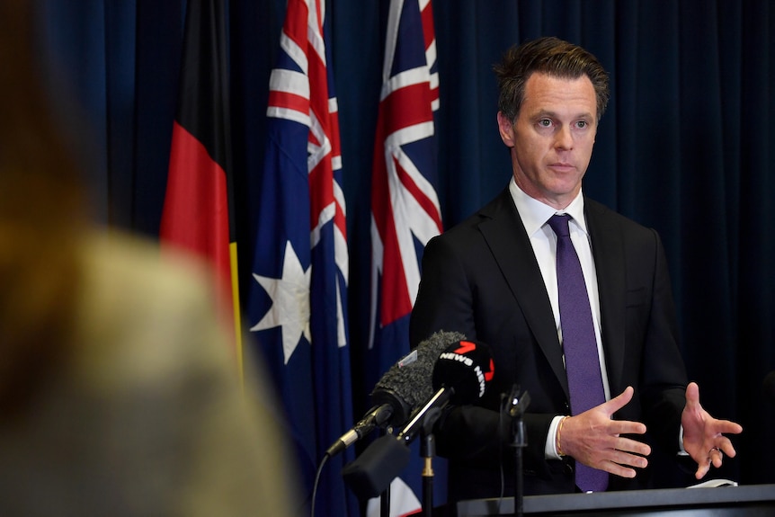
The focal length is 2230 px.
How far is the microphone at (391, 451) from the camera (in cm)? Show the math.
Edges: (344, 480), (482, 344)
Actual size parallel to the image plane: about 26.3 cm
Size in the image = sqrt((482 - 344)^2 + (480 - 344)^2) = 194 px
Depth = focal length * actual size / size in the image = 2230 * 26.3 / 194 = 302.3 cm
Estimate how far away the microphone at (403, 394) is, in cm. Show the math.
Edges: (330, 457), (456, 332)
Actual size parallel to the image plane: about 24.3 cm
Size in the image = sqrt((456 - 330)^2 + (457 - 332)^2) = 177 px
Depth = focal length * actual size / size in the image = 2230 * 24.3 / 177 = 306.2 cm
